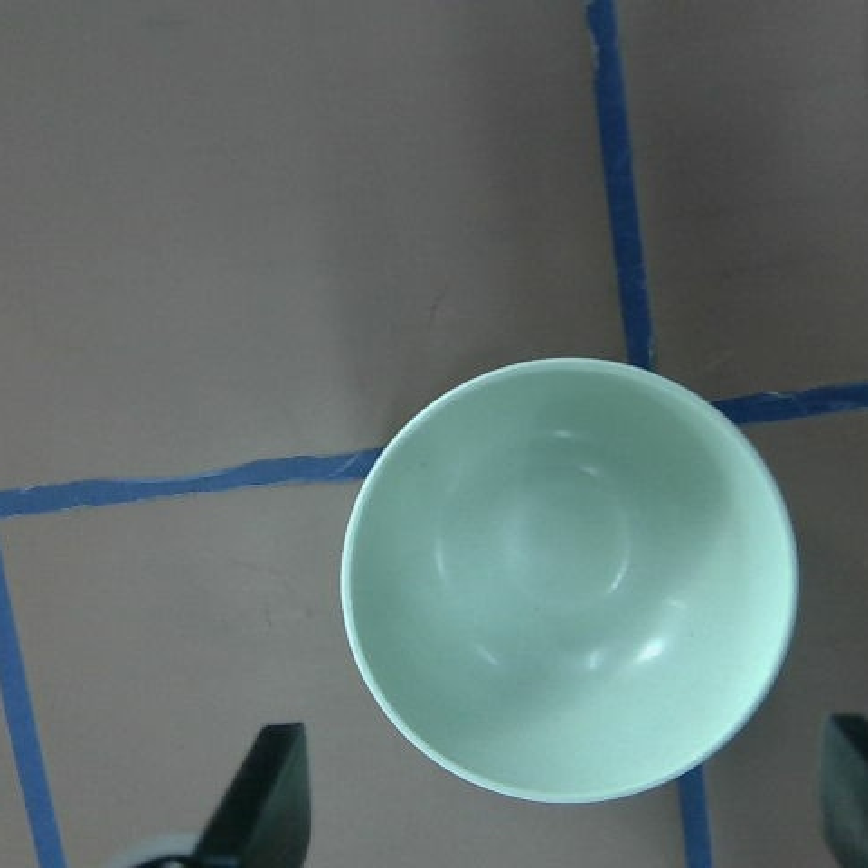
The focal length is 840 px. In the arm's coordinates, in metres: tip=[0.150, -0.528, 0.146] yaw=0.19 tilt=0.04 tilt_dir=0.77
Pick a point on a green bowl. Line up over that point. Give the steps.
Green bowl: at (570, 559)
Spot straight below the gripper: (519, 566)
Offset right in the picture ≈ 0.018 m
Offset up in the picture ≈ 0.002 m
Picture right, in the arm's axes = (cos(yaw), sin(yaw)) = (cos(0.19), sin(0.19)) = (0.982, 0.189)
Picture up, in the arm's axes = (-sin(yaw), cos(yaw)) = (-0.189, 0.982)
Move = offset right * picture right + offset up * picture up = 0.018 * (0.982, 0.189) + 0.002 * (-0.189, 0.982) = (0.017, 0.005) m
Target = tip + move = (0.150, -0.528) + (0.017, 0.005) = (0.167, -0.523) m
Distance to move = sqrt(0.017^2 + 0.005^2) = 0.018 m
Lined up already (within 0.02 m)? 0.018 < 0.02, so yes
